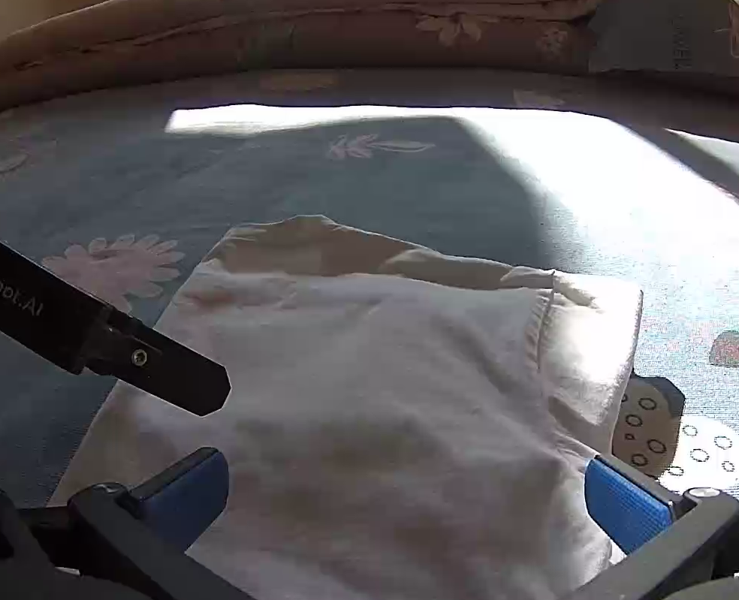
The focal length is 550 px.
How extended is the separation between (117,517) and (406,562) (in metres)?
0.128

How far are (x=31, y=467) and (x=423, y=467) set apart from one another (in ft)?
0.636

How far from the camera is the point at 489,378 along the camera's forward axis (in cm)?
24.7

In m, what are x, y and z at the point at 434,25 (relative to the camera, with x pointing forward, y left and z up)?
(0.925, -0.112, 0.507)

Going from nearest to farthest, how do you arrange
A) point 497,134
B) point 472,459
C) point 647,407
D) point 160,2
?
point 472,459
point 647,407
point 497,134
point 160,2

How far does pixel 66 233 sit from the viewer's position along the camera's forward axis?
46.1 centimetres

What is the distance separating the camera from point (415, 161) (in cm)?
53.9

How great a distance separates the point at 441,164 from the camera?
530 millimetres

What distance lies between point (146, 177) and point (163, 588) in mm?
574

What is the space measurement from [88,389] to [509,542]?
0.236 m

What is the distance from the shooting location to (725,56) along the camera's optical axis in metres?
0.725

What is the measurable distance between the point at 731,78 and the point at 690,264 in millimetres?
630

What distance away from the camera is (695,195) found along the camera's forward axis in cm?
45.2

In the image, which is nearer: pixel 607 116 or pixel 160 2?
pixel 607 116

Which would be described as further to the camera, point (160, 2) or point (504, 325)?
point (160, 2)

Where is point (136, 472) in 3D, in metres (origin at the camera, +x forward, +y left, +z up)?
(0.220, 0.104, -0.075)

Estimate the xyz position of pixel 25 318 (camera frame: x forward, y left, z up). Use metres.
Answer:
(0.142, 0.103, -0.005)

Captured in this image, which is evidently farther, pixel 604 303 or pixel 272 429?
pixel 604 303

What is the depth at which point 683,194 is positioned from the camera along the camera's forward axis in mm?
457

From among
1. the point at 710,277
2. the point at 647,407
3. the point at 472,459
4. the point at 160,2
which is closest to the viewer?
the point at 472,459

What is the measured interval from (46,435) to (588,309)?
0.301 metres

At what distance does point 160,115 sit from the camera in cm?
78.2

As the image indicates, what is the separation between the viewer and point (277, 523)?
197 millimetres
